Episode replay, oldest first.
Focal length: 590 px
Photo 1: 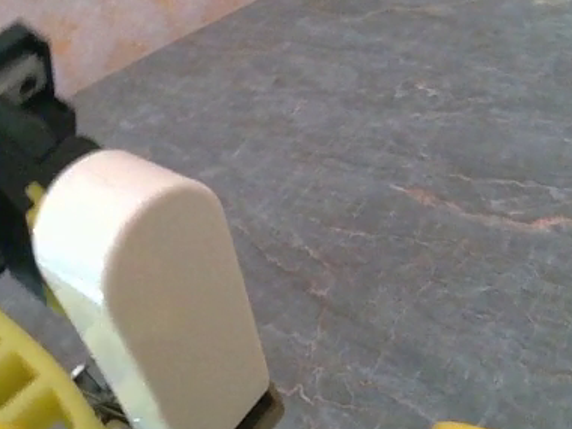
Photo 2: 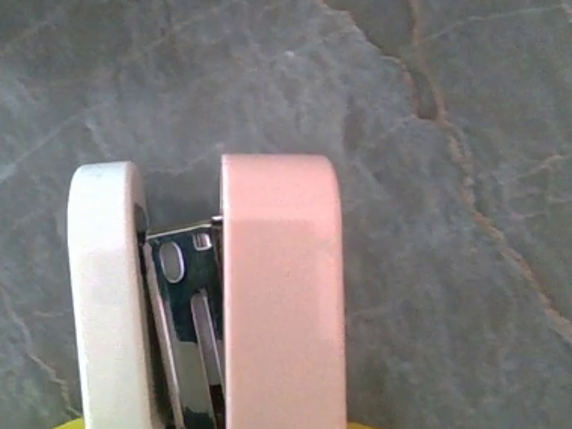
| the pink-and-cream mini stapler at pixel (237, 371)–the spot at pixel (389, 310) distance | 41 mm |
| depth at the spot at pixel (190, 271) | 76 mm |
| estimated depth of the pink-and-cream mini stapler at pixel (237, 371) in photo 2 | 70 mm |
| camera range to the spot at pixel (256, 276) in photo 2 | 71 mm |
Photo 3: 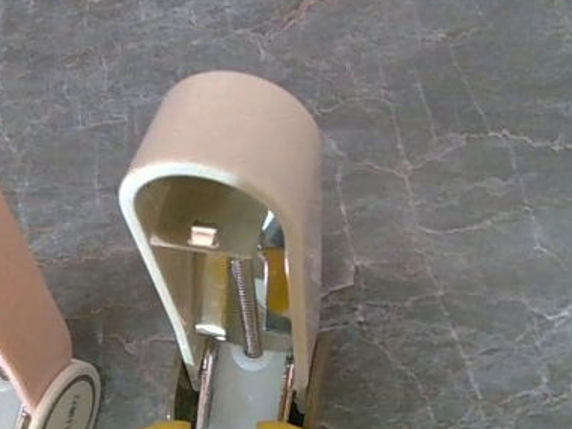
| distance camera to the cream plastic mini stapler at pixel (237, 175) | 63 mm |
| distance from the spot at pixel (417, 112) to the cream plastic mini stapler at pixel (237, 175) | 80 mm |
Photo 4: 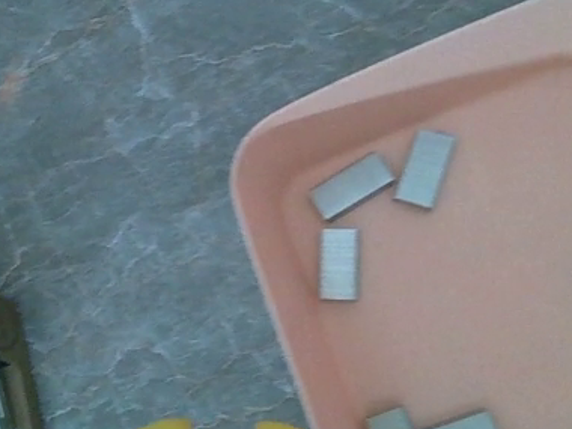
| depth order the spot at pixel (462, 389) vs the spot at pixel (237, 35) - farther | the spot at pixel (237, 35) |
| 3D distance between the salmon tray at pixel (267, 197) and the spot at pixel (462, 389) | 88 mm |
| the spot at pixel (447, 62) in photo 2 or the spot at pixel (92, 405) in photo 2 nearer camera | the spot at pixel (92, 405) in photo 2 |
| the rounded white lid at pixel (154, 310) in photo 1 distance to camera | 76 mm |
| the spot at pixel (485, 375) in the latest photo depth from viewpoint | 191 mm |
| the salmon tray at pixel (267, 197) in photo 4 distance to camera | 198 mm |
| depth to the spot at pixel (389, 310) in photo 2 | 103 mm |
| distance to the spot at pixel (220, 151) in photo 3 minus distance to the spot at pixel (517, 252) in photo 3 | -61 mm |
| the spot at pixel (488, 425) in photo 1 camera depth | 285 mm |
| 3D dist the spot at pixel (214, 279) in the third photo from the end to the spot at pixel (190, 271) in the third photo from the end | 3 mm |
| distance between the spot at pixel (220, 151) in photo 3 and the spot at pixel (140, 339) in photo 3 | 81 mm |
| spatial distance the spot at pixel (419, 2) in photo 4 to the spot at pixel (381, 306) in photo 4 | 110 mm |
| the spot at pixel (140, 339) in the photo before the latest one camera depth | 132 mm |
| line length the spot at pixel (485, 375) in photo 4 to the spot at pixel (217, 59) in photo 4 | 147 mm |
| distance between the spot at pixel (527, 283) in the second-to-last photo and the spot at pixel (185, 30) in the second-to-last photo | 97 mm |
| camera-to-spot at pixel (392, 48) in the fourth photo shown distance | 217 mm |
